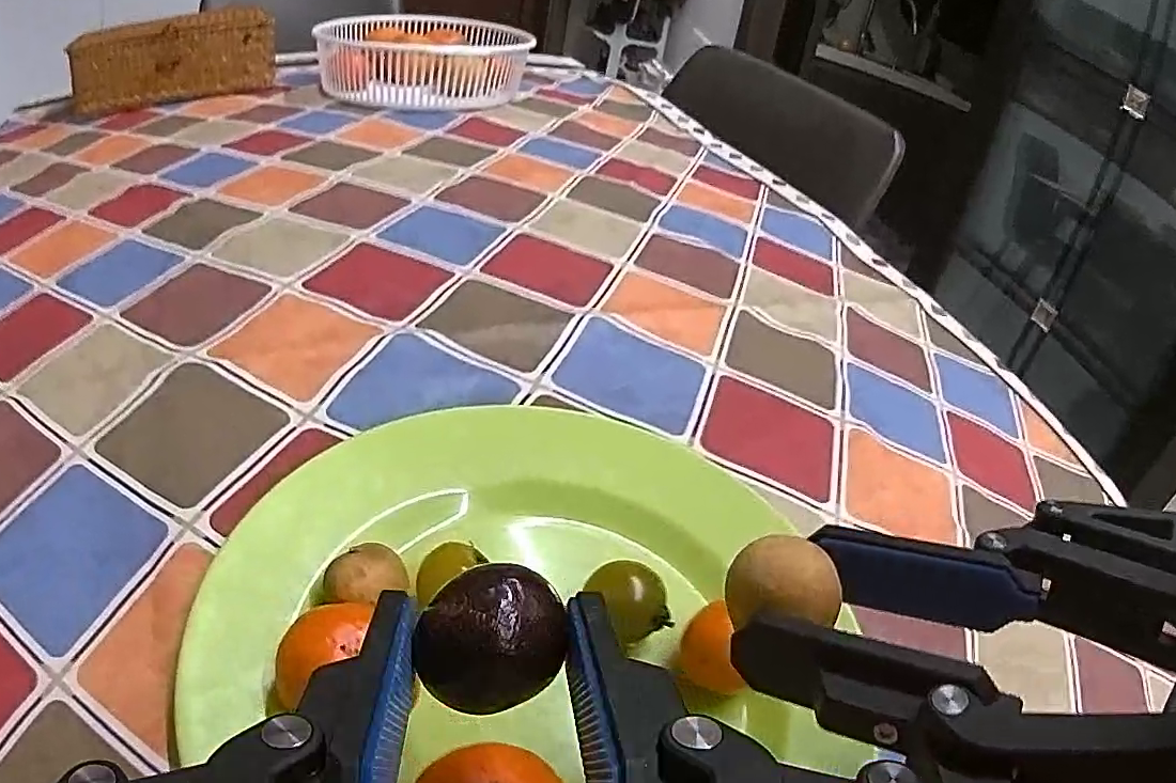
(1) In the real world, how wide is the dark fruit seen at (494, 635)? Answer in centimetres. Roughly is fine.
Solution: 3 cm
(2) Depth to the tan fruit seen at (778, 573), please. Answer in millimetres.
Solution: 125 mm
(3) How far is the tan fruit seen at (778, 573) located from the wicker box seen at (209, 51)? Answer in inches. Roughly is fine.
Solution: 31 in
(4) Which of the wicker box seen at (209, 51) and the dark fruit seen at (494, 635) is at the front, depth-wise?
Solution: The dark fruit
